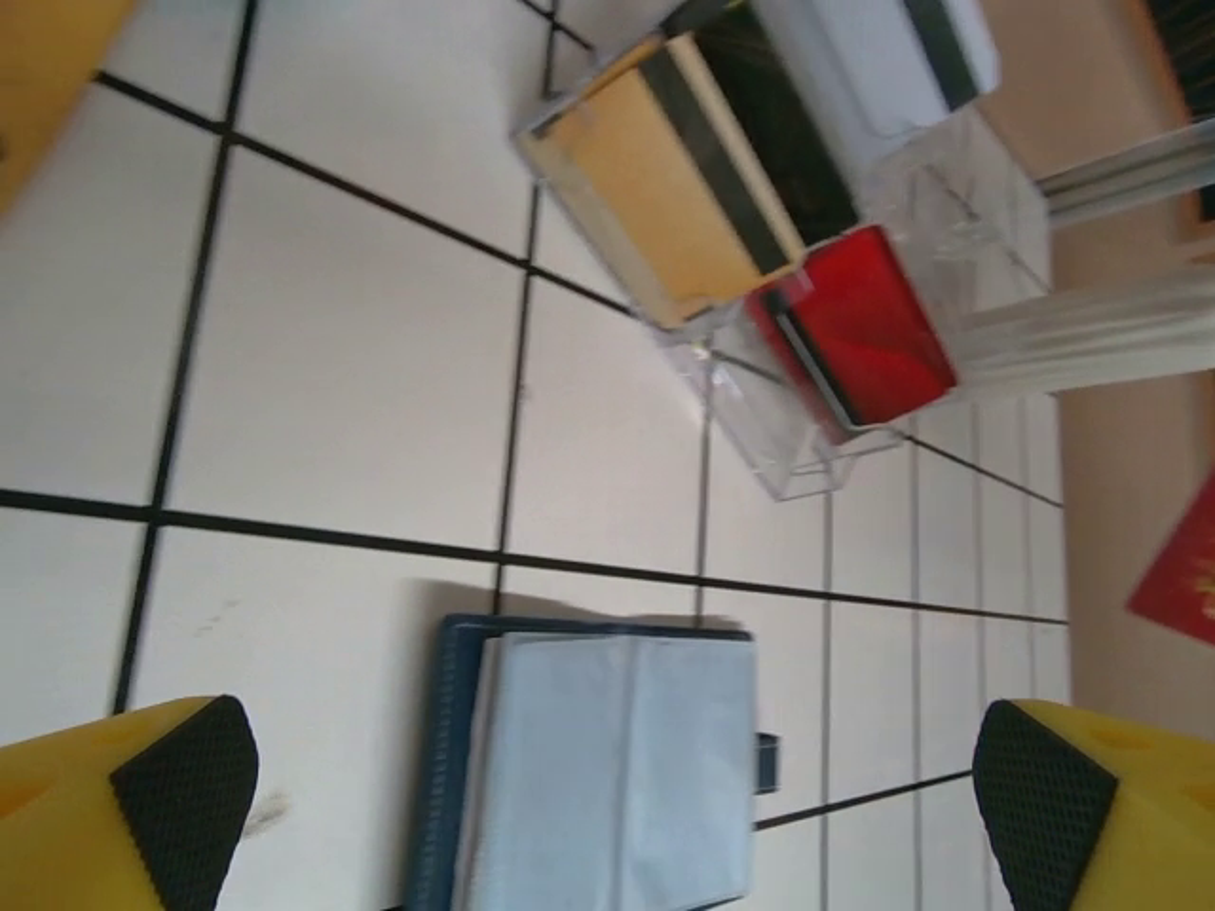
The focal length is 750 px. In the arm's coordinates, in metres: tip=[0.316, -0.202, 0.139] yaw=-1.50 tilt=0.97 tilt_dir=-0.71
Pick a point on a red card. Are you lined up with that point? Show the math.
Red card: at (1174, 596)
Going straight down, the gripper lands at: (237, 661)
Error right in the image ≈ 0.207 m
Error up in the image ≈ 0.014 m
Image right, in the arm's axes = (cos(yaw), sin(yaw)) = (cos(-1.50), sin(-1.50)) = (0.071, -0.997)
Image up, in the arm's axes = (-sin(yaw), cos(yaw)) = (0.997, 0.071)
Move = error right · image right + error up · image up = 0.207 · (0.071, -0.997) + 0.014 · (0.997, 0.071) = (0.029, -0.205) m
New position = tip + move = (0.316, -0.202) + (0.029, -0.205) = (0.345, -0.407) m
Length of the move = √(0.029² + (-0.205)²) = 0.207 m
Lined up (within 0.02 m)? 0.207 ≥ 0.02, so no
